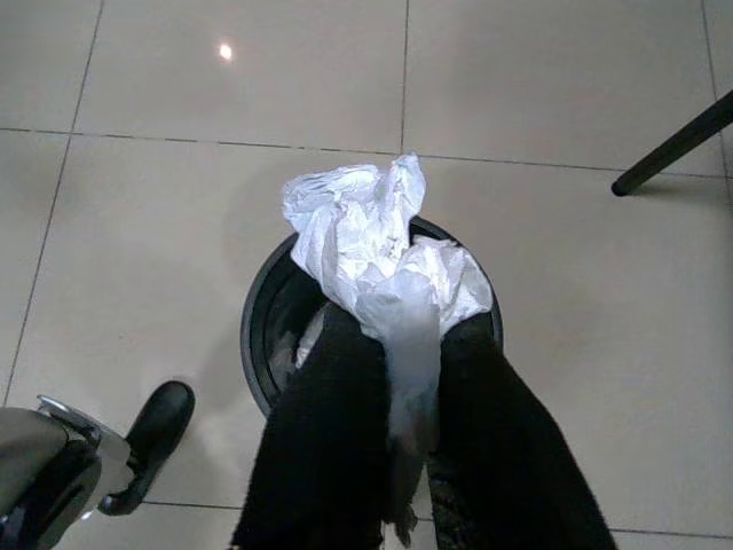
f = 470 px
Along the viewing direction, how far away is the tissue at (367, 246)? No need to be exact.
8 cm or so.
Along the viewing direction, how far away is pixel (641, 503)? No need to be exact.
63 cm or so.
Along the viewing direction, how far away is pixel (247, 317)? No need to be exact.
44 cm or so.
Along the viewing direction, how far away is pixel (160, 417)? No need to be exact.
61 cm or so.
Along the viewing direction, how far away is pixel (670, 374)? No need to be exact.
67 cm or so.
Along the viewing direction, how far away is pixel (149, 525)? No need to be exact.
62 cm or so.
